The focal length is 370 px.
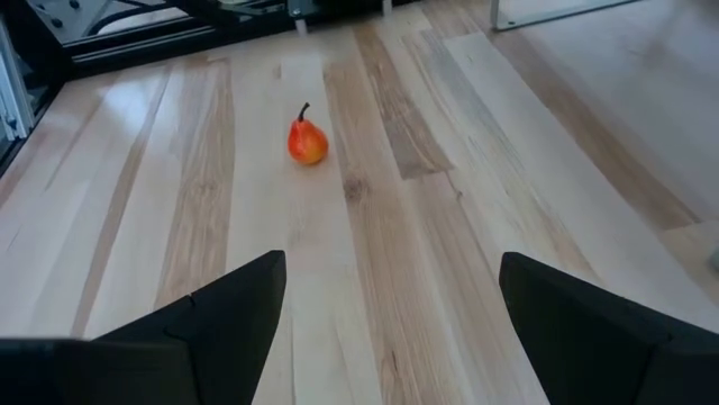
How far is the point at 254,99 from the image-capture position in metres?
0.360

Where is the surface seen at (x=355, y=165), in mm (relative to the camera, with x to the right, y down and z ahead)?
(-4, -30, 281)

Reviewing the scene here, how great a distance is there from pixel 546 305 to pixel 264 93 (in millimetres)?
340

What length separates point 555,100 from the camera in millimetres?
296

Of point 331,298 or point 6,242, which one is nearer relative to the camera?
point 331,298

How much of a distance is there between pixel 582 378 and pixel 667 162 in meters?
0.241

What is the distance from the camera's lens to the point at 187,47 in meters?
0.439

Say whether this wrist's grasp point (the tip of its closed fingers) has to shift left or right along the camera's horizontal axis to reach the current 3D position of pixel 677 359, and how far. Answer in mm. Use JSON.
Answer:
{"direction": "right", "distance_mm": 36}

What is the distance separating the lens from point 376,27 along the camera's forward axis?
0.416m

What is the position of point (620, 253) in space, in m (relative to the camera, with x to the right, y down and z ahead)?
(0.148, 0.028, 0.206)

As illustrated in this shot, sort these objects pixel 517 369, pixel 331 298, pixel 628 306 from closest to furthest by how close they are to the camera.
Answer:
pixel 628 306 → pixel 517 369 → pixel 331 298

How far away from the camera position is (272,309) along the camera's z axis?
9.5cm

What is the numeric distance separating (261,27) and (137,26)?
0.175 m

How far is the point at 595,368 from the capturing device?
0.069 metres

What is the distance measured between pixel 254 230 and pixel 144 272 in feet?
0.258

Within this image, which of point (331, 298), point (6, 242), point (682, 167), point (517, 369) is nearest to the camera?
point (517, 369)

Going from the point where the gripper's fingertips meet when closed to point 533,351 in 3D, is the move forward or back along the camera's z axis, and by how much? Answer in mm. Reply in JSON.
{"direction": "back", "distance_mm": 19}

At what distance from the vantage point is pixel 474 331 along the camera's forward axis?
0.192 meters

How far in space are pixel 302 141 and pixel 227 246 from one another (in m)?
0.094

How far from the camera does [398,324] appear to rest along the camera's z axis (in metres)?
0.200

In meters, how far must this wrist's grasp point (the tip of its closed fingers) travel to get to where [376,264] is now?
0.117

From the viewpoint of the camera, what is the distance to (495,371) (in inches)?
7.01

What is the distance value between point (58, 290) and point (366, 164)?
232 millimetres

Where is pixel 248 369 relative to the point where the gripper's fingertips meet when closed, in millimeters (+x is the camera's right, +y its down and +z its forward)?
(-36, 19, -28)

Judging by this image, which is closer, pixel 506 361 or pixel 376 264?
pixel 506 361

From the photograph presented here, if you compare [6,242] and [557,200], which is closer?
[557,200]

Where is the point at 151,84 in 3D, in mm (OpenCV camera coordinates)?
(-238, -135, 409)
